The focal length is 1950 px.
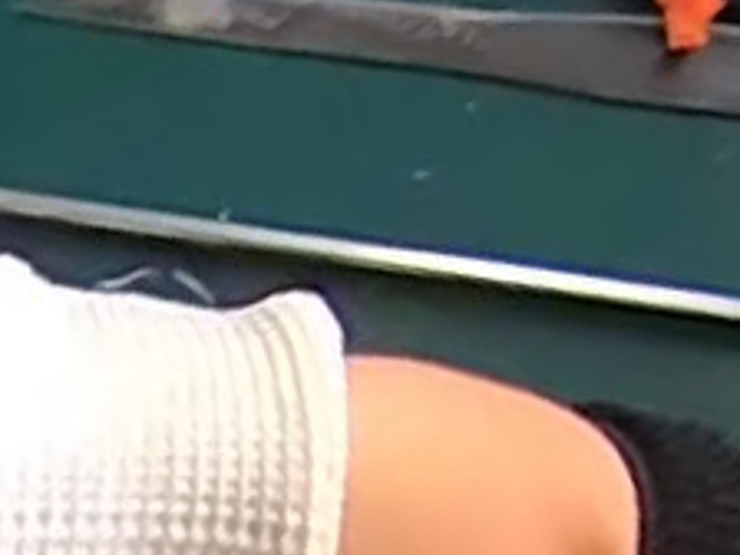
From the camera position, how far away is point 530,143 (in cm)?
38.5

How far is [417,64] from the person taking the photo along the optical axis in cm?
39.3

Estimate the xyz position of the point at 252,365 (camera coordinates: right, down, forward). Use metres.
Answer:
(-0.011, 0.008, 0.187)

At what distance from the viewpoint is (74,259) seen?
14.65 inches

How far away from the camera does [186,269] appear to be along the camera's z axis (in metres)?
0.37

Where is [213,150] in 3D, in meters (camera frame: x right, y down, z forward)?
(-0.031, -0.025, 0.384)

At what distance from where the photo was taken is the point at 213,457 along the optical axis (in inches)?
7.10

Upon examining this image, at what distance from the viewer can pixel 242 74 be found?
0.39 metres

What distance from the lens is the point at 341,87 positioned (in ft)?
1.29

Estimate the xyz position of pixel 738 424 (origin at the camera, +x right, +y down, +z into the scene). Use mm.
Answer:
(69, 27, 366)

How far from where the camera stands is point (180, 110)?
38.7 cm

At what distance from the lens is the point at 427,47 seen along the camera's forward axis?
392 millimetres
